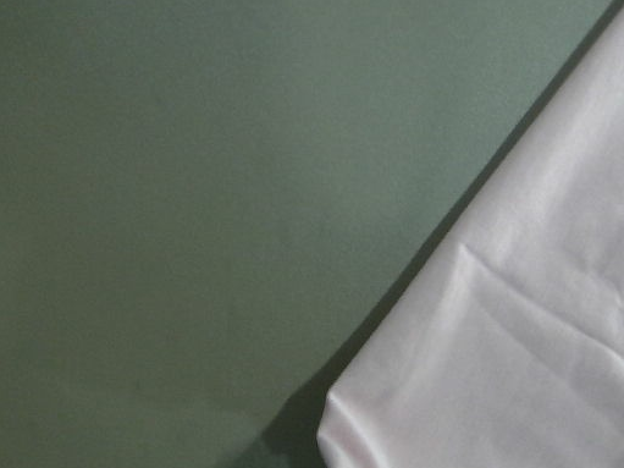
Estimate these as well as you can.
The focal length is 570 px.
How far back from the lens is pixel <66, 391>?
7 inches

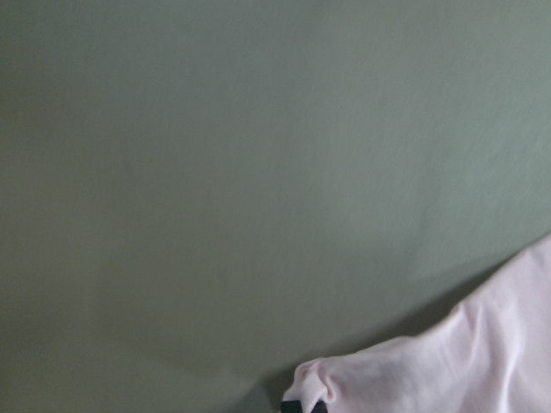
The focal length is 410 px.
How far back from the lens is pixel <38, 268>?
7 inches

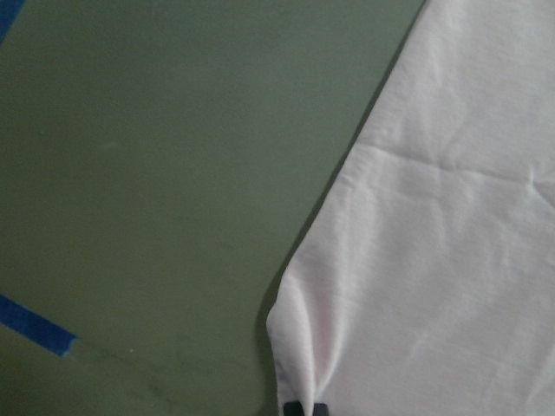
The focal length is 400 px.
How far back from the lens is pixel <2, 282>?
6 inches

